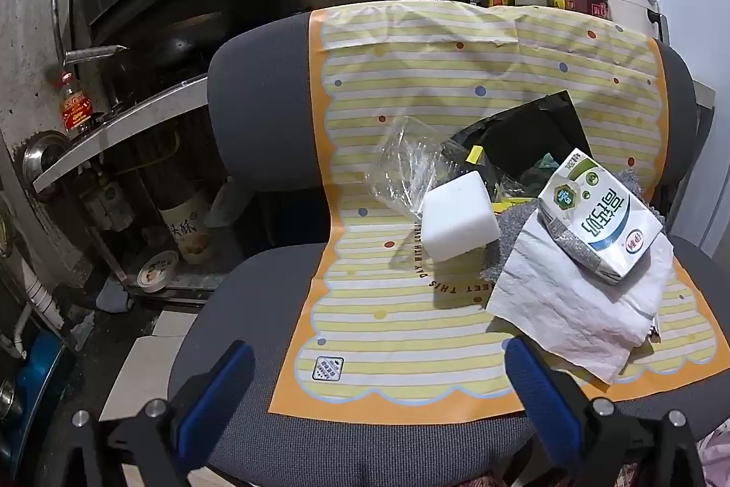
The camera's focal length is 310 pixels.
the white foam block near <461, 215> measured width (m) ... 0.069
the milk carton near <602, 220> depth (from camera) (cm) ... 21.1
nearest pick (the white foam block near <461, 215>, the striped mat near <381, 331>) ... white foam block
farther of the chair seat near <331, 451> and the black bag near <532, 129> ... black bag
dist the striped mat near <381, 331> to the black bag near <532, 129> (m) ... 0.301
